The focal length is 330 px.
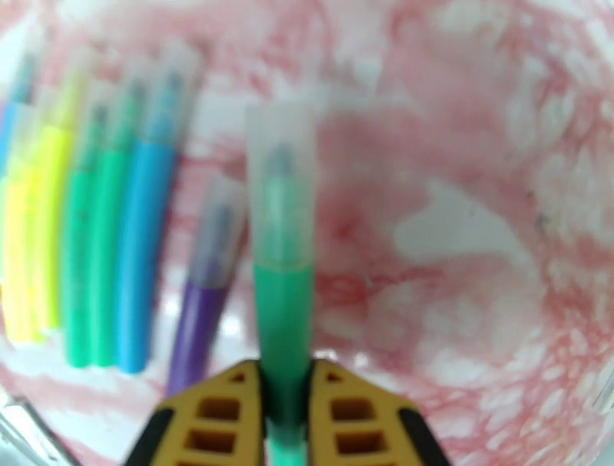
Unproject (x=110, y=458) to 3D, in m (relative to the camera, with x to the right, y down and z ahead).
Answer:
(-0.121, 0.161, 0.139)

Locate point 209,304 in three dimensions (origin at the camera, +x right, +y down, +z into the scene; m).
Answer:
(-0.028, 0.029, 0.105)

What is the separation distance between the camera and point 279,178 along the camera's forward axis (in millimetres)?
66

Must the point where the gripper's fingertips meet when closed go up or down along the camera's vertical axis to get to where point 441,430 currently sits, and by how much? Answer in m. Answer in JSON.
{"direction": "down", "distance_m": 0.056}

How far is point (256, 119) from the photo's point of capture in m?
0.069

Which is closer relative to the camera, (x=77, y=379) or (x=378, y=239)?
(x=378, y=239)

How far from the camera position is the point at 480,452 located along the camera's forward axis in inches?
4.71

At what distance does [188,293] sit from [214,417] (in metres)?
0.046

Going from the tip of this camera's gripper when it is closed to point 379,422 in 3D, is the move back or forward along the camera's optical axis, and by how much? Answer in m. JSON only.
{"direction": "back", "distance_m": 0.034}

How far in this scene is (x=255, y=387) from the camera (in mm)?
72

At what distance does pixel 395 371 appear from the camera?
114 millimetres

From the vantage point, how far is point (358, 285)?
0.363 ft

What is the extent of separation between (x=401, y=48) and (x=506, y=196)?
69 mm

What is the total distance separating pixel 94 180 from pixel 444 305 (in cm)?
14.2

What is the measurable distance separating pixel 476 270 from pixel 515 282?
0.024m

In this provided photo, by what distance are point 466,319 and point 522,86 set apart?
100 millimetres

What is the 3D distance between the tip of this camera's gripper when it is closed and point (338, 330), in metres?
0.030

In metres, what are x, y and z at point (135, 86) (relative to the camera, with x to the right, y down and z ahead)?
(-0.060, -0.053, 0.106)

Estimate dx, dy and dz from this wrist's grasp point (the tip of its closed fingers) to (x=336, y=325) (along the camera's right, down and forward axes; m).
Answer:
(0.015, -0.010, 0.023)

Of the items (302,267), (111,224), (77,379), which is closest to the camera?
(302,267)

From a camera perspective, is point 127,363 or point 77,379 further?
point 77,379

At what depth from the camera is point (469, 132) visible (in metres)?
0.101

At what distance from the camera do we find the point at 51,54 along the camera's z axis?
10.6cm

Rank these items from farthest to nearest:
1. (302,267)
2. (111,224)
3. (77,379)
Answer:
(77,379) → (111,224) → (302,267)

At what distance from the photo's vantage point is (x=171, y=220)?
112mm

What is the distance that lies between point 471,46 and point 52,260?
0.643ft

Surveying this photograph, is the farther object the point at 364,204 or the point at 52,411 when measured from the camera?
the point at 52,411
